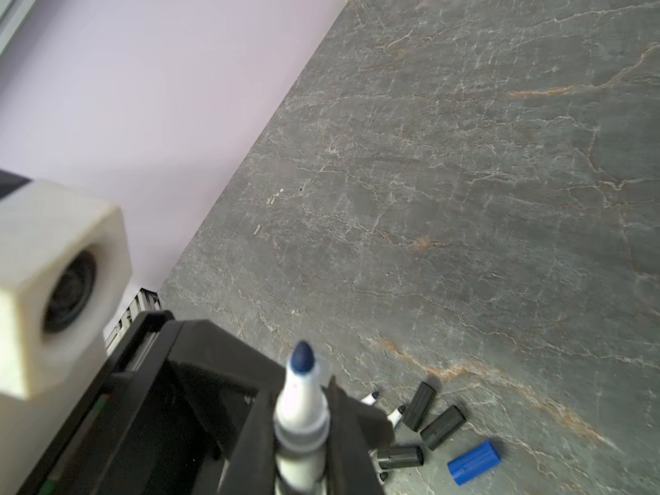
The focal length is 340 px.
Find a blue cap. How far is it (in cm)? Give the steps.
Pixel: (480, 459)
Edges: (451, 476), (495, 451)
Size in pixels = sqrt((495 - 451)^2 + (476 - 451)^2) = 51 px
Actual size ≈ 3.5 cm
Depth = focal length * actual size / size in pixels = 340 * 3.5 / 51 = 23.3 cm
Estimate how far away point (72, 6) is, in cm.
49.3
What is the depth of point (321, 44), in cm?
65.4
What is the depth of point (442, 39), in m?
0.447
